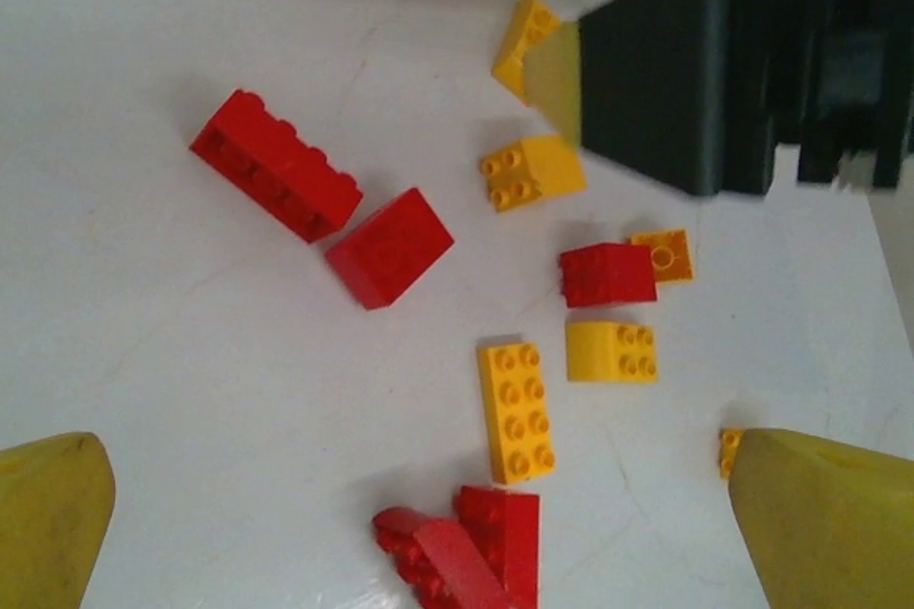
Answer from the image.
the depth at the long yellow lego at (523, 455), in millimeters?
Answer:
The depth of the long yellow lego at (523, 455) is 293 millimeters.
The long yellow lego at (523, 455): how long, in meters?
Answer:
End to end, the long yellow lego at (523, 455) spans about 0.061 meters.
